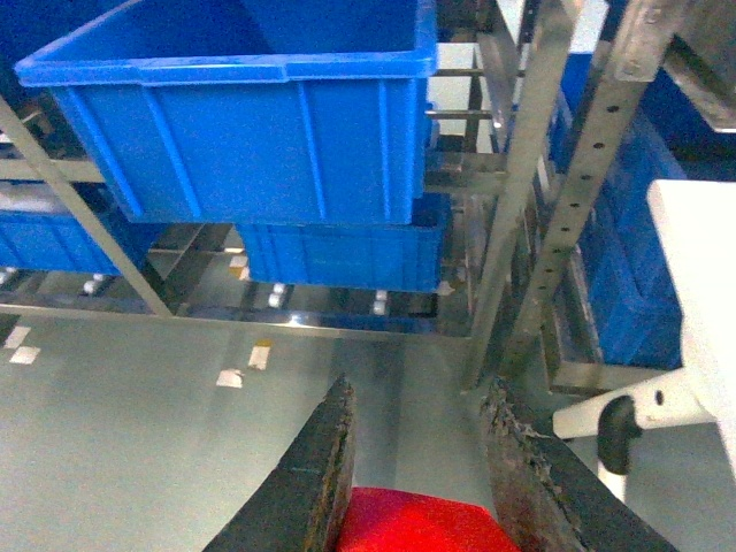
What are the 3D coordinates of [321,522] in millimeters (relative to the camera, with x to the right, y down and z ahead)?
(-8, 36, 69)

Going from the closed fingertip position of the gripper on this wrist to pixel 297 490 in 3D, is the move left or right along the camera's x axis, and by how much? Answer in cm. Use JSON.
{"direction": "left", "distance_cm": 2.0}

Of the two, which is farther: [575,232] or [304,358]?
[304,358]

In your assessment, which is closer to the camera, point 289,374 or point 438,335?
point 438,335

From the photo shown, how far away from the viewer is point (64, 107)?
413 millimetres

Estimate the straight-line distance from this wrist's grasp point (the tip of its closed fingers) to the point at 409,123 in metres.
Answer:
0.34

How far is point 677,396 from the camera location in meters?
0.52

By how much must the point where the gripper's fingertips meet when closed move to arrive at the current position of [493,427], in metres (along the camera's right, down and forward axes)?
(0.015, 0.005, -0.010)

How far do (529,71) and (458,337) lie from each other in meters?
0.55

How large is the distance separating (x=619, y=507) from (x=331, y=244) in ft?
2.88

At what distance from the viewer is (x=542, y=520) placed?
0.234ft

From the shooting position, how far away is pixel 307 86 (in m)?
0.38

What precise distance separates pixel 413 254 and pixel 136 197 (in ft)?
1.82

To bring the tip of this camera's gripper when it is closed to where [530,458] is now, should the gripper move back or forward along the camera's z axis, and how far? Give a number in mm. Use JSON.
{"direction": "back", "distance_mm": 27}

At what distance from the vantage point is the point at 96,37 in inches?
18.46

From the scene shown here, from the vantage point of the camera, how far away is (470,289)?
3.332 feet

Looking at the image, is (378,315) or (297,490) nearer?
(297,490)

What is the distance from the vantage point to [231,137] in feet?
1.36

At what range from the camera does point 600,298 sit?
79.4 cm

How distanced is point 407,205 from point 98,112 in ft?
0.98

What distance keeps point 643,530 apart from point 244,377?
1.22 m

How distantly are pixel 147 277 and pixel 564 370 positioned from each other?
0.80 metres

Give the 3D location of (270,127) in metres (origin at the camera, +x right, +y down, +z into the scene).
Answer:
(-0.092, -0.141, 0.405)

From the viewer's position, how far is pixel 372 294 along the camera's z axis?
1.29 meters

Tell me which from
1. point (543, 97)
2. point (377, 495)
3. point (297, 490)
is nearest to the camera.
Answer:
point (297, 490)

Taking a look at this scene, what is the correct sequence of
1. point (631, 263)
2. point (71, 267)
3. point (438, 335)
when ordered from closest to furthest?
point (631, 263) → point (438, 335) → point (71, 267)

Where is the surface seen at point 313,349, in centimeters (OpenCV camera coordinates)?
(-16.6, 17.1, 124.2)
